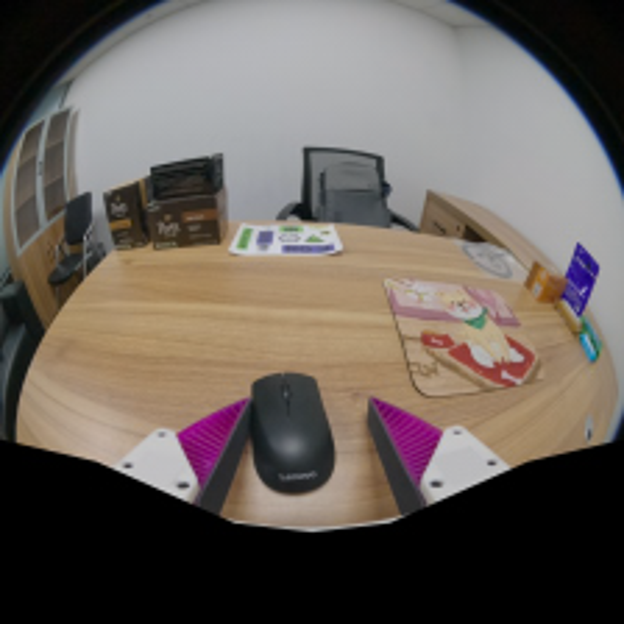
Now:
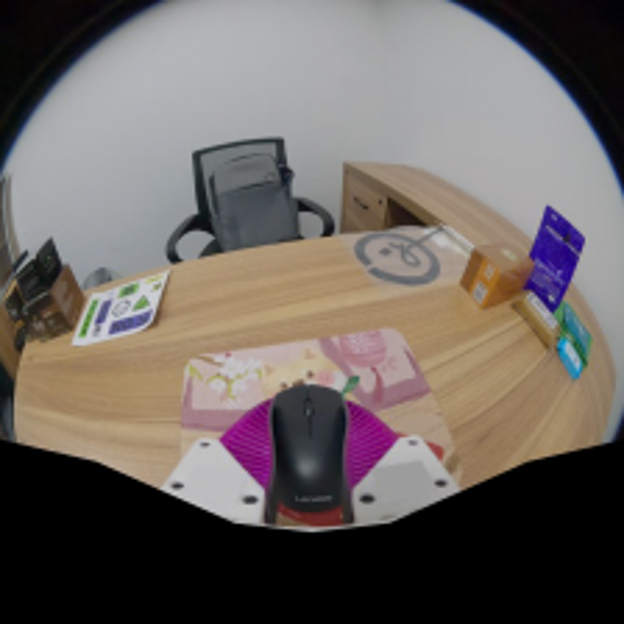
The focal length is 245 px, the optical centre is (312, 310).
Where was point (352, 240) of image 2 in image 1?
[459, 243]
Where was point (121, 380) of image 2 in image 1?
[316, 281]
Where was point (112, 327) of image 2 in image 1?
[285, 248]
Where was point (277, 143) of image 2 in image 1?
[377, 160]
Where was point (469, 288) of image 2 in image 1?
[530, 286]
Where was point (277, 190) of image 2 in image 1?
[376, 199]
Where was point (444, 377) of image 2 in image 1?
[525, 323]
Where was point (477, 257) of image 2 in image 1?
[536, 266]
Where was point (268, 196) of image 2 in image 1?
[369, 202]
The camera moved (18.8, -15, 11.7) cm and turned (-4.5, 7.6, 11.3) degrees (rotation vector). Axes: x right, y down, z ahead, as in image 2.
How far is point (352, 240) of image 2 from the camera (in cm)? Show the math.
In image 1: (459, 243)
Lens distortion: too large to triangulate
Depth ≈ 44.1 cm
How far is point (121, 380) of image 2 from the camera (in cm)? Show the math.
In image 1: (316, 281)
Lens distortion: too large to triangulate
Depth ≈ 22.2 cm
